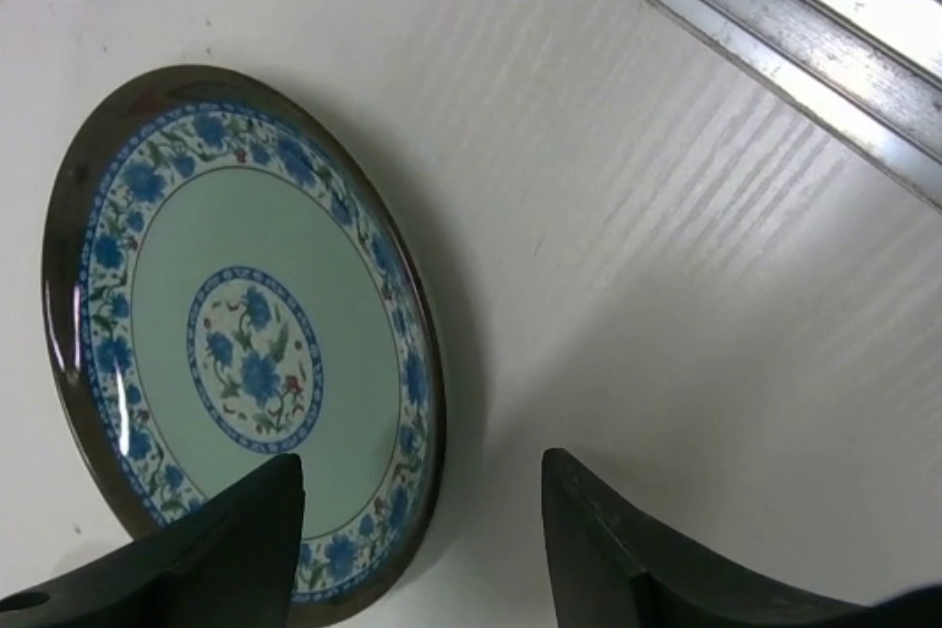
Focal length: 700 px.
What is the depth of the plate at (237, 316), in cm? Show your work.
Physical size ≈ 14.8 cm
Edge pixels: (151, 73), (334, 621)
Apparent size = √((334 - 151)² + (621 - 73)²) = 578 px
Depth = focal length × physical size / apparent size = 700 × 14.8 / 578 = 17.9 cm
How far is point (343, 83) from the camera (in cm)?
16.5
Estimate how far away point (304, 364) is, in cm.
18.7
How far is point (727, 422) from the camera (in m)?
0.136
